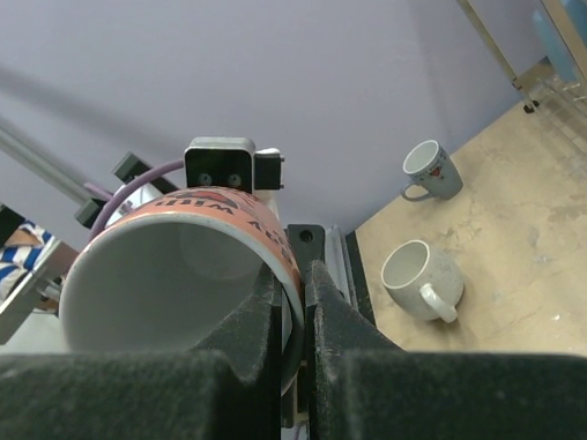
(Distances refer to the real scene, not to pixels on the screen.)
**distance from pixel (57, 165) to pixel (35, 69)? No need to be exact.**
I get 7 inches.

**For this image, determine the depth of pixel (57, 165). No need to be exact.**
35 inches.

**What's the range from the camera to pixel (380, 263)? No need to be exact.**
Approximately 31 inches.

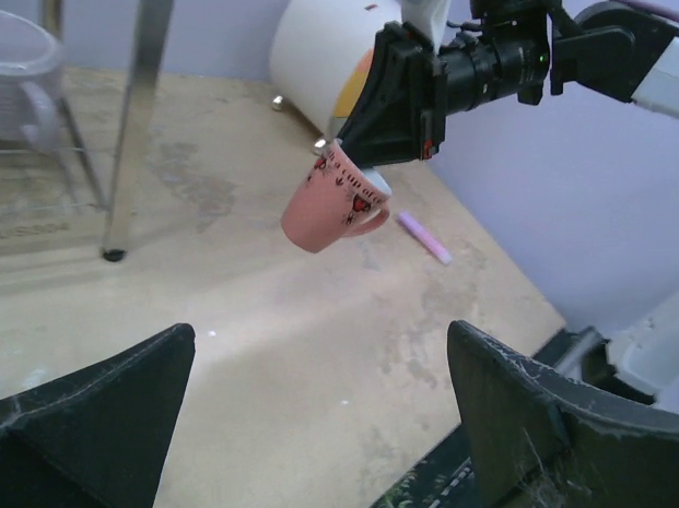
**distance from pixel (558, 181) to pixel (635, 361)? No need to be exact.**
I get 17 inches.

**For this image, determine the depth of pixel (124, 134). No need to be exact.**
14 inches.

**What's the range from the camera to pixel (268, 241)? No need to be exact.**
Approximately 23 inches.

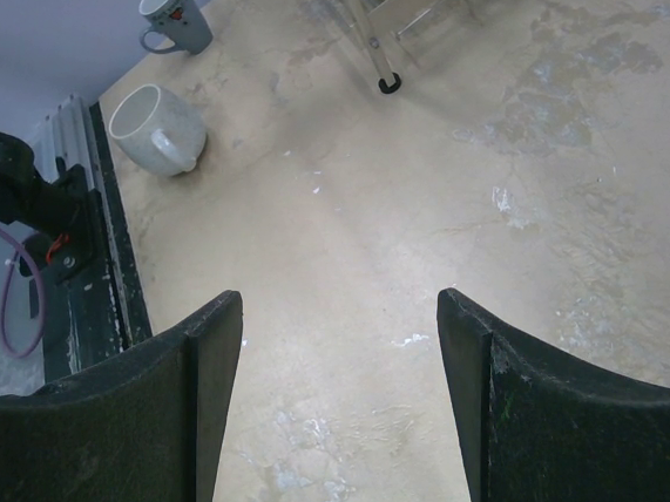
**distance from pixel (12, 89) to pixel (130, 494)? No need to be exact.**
I get 35 inches.

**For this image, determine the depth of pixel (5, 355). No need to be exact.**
23 inches.

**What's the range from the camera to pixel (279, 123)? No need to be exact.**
Approximately 21 inches.

